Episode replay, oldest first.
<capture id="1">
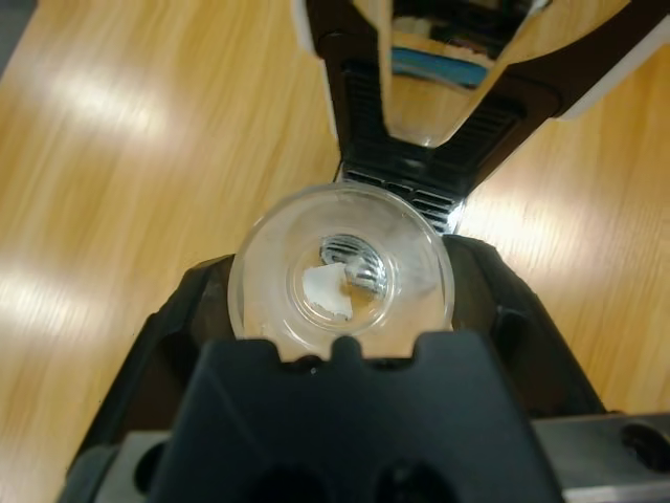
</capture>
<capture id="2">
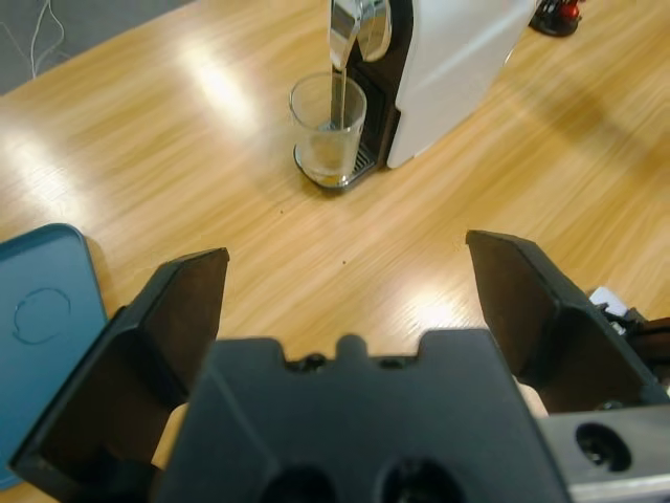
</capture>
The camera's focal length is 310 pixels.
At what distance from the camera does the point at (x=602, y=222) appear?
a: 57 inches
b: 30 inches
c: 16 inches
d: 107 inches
c: 16 inches

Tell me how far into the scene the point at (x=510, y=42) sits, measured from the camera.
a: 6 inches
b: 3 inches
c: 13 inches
c: 13 inches

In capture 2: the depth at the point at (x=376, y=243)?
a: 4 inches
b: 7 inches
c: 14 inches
c: 14 inches

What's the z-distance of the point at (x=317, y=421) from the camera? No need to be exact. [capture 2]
2 inches

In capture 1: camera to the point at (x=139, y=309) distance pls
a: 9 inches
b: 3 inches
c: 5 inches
a: 9 inches

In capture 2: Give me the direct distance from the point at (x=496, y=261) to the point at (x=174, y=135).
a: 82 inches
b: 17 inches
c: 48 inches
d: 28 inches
b: 17 inches

